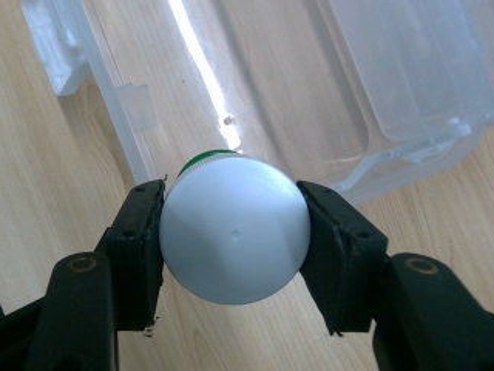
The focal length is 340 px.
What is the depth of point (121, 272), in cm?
7.2
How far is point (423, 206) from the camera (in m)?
0.28
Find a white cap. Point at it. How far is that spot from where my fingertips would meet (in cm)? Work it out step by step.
Where the fingertips would meet: pixel (226, 204), depth: about 11.2 cm
White cap: pixel (235, 214), depth: about 8.2 cm
Ahead = object depth - fingertip depth = 8.2 - 11.2 = -3.0 cm
Right of the fingertips: about 0.0 cm
Down from the fingertips: about 0.0 cm
Straight-line distance = sqrt(ahead^2 + right^2 + down^2) = sqrt((-3.0)^2 + 0.0^2 + 0.0^2) = 3.0 cm
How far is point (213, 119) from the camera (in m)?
0.27
